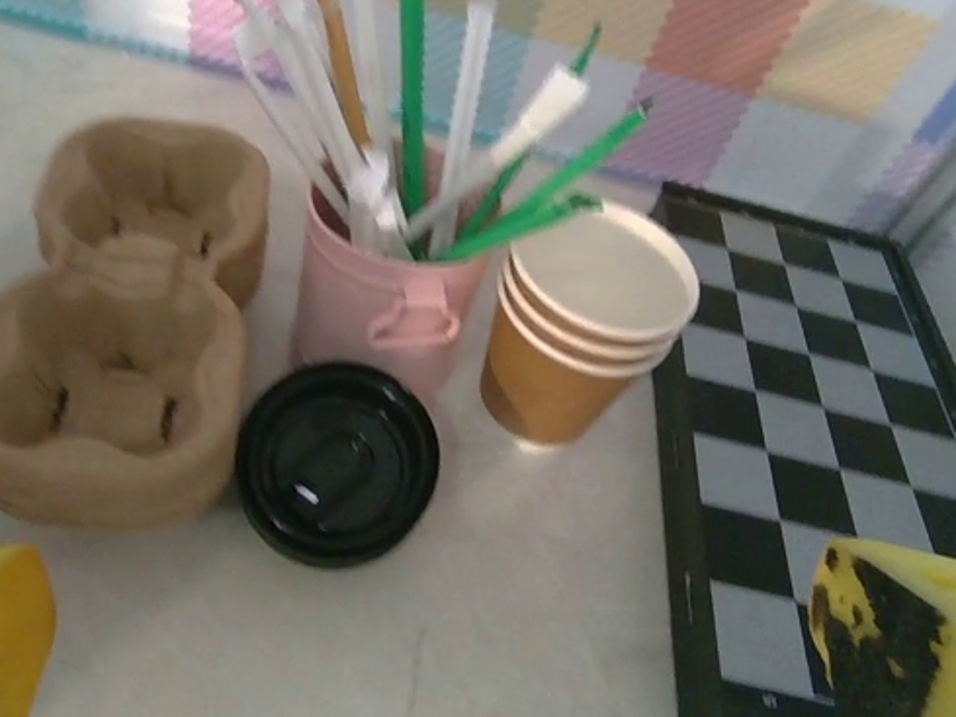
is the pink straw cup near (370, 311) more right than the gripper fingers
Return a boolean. false
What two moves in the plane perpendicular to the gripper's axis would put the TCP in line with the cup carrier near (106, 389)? 141 mm to the left, 115 mm down
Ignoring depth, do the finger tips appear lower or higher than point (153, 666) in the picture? higher
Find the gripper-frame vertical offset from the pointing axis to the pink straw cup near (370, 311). 89 mm down
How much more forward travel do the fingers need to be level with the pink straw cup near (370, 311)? 242 mm
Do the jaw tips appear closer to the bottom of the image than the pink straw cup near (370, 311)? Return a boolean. true
